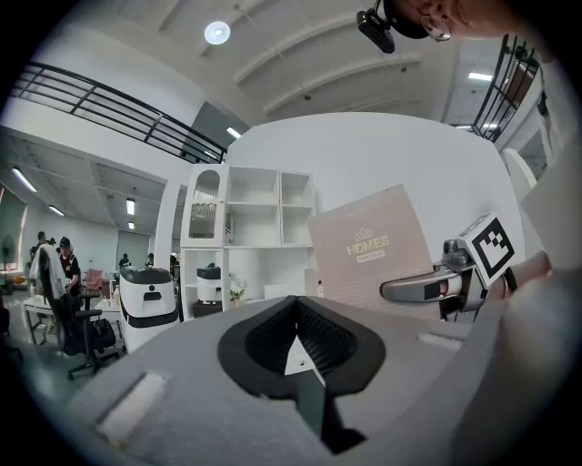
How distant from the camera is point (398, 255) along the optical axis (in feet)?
0.573

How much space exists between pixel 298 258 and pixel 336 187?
0.769 metres

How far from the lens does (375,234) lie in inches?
7.85

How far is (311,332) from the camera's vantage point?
0.084m

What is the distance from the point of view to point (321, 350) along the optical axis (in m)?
0.073

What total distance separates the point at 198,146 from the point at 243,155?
1.157m

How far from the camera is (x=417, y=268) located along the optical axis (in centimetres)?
15.2

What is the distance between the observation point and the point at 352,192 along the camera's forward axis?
113.5 cm

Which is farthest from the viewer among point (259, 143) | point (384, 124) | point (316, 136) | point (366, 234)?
point (259, 143)

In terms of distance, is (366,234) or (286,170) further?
(286,170)

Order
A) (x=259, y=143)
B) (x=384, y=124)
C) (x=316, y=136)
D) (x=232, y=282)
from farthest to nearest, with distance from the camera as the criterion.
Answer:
(x=259, y=143), (x=316, y=136), (x=384, y=124), (x=232, y=282)

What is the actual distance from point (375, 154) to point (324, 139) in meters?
0.637

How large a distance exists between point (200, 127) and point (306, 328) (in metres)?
4.593

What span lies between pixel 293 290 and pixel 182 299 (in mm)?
846

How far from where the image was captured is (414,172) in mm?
876

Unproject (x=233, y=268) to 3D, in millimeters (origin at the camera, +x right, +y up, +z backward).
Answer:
(-874, -543, -1903)

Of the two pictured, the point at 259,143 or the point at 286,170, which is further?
the point at 259,143

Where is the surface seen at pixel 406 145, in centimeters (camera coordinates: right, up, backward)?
(105.2, 80.0, -92.9)

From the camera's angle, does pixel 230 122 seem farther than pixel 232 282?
Yes

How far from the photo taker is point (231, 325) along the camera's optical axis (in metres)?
0.064

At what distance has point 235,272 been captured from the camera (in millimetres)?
1869

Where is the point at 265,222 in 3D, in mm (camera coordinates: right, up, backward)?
(-239, 81, -1229)

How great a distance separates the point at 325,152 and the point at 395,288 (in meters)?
1.561
